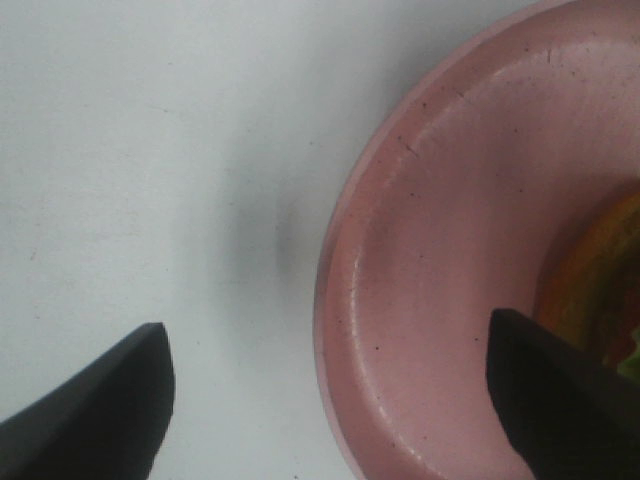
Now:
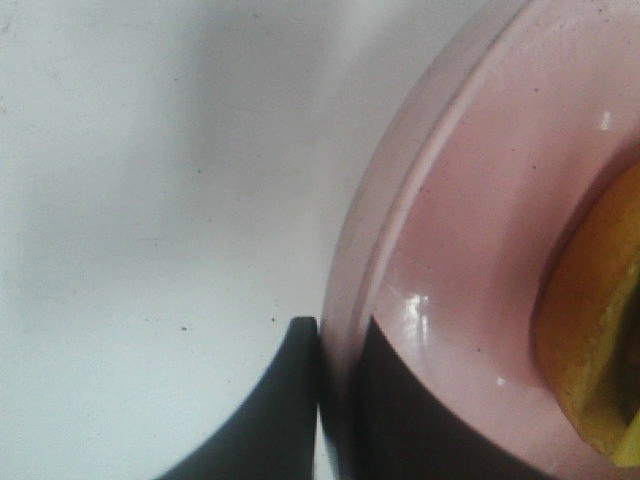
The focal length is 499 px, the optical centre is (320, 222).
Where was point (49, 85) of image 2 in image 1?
[55, 302]
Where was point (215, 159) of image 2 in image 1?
[202, 339]
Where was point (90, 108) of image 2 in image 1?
[88, 314]
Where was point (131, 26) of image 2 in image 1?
[112, 245]
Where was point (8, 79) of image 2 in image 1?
[24, 303]
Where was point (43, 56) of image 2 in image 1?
[47, 282]
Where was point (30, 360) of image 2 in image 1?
out of view
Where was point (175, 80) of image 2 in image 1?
[156, 279]
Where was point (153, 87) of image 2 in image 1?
[138, 288]
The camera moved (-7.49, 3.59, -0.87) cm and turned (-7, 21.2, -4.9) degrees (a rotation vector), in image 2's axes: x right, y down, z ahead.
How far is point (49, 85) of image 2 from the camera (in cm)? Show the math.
Same point in image 1: (55, 302)
Lens distortion: small
Without the rotation = (55, 302) rotated by (7, -21.2, 4.9) degrees = (-258, 216)
Parallax in x = -258 − 49 = -307 px
Pixels from centre = -258 − 320 = -578 px
Depth = (focal length × move right − pixels from centre × move ahead) ÷ parallax = (499 × (-7.49) − (-578) × (-0.87)) ÷ (-307) = (-3737.51 − 502.86) ÷ (-307) = -4240.37 ÷ (-307) = 13.8 cm
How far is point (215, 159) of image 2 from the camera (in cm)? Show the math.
Same point in image 1: (202, 339)
Lens distortion: small
Without the rotation = (202, 339) rotated by (7, -21.2, 4.9) degrees = (-27, 270)
Parallax in x = -27 − 215 = -242 px
Pixels from centre = -27 − 320 = -347 px
Depth = (focal length × move right − pixels from centre × move ahead) ÷ parallax = (499 × (-7.49) − (-347) × (-0.87)) ÷ (-242) = (-3737.51 − 301.89) ÷ (-242) = -4039.4 ÷ (-242) = 16.7 cm
